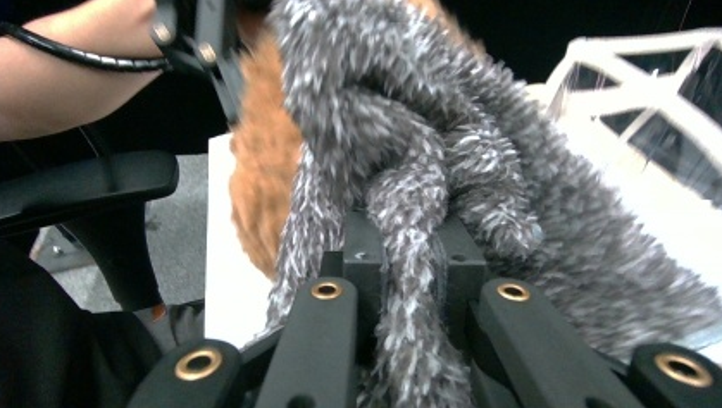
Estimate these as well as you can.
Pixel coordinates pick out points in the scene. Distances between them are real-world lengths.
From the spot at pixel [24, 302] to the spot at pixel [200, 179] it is 1.286 m.
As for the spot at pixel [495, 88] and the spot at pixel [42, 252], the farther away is the spot at pixel [42, 252].
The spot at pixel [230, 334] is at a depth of 0.348 m.
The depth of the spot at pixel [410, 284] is 0.076 m.
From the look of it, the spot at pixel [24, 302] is 0.337 m from the camera.
